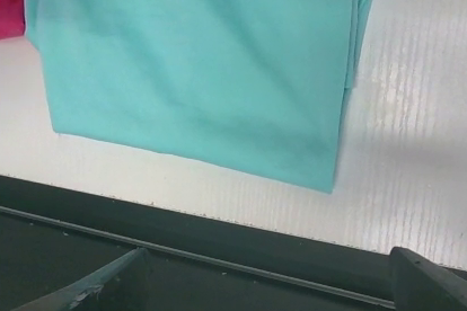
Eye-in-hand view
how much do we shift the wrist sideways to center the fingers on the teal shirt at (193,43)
4.7 centimetres to the left
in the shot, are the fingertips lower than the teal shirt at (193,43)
yes
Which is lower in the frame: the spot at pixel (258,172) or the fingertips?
the fingertips
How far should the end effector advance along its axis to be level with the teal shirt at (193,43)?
approx. 16.2 centimetres
